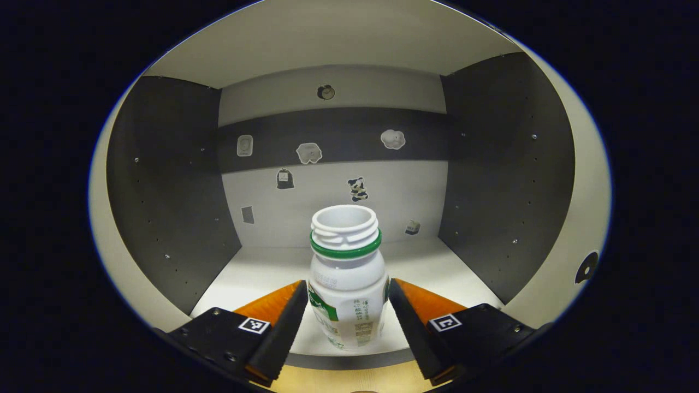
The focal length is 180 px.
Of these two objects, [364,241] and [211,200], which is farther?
[211,200]

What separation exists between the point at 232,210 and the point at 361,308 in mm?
370

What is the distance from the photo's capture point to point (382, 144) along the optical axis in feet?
1.005

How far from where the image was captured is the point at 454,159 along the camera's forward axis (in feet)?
0.993

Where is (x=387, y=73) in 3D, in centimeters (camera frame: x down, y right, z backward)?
(-27.8, 7.6, -25.4)

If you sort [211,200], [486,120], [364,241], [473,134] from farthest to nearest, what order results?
1. [211,200]
2. [473,134]
3. [486,120]
4. [364,241]

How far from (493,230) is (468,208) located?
80 mm

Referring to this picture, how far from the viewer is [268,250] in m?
0.354

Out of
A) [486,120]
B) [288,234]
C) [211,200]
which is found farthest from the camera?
[288,234]

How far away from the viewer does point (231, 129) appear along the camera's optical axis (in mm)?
273

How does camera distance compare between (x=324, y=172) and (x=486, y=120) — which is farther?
(x=324, y=172)

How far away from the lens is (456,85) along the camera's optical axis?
0.221 meters

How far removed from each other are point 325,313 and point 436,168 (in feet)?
1.132

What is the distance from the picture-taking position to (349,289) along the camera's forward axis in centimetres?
8.4

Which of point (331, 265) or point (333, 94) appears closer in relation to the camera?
point (331, 265)

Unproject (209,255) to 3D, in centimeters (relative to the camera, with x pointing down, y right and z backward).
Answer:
(12.3, -26.2, -23.2)

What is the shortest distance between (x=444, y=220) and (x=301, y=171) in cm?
33.4

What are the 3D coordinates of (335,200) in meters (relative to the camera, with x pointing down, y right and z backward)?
(0.005, -0.026, -0.339)

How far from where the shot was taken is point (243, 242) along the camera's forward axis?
36.0 cm

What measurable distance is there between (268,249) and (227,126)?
323 millimetres

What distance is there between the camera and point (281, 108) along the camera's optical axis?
10.66 inches

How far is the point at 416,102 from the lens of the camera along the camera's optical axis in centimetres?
27.8

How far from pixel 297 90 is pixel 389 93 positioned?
0.174m
